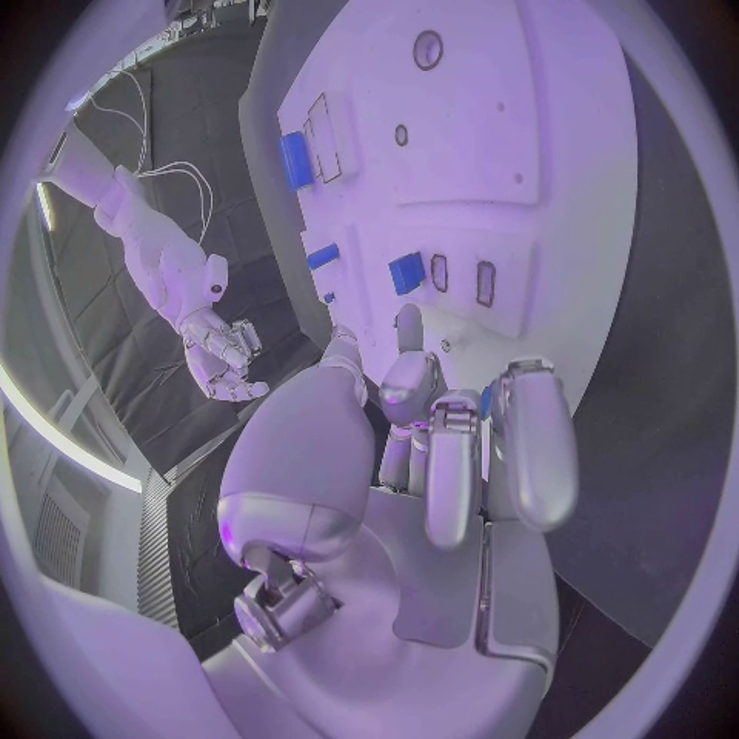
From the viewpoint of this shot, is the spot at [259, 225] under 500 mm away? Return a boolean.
false
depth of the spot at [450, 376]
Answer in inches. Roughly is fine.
In camera coordinates, the spot at [450, 376] has a depth of 8 in.
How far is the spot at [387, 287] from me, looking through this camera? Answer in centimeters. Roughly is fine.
In this image, the depth of the spot at [387, 287] is roughly 22 cm.
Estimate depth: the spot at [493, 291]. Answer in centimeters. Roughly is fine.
Seen from the camera, the spot at [493, 291] lies at a depth of 12 cm.
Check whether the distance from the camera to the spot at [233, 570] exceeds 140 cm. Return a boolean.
false
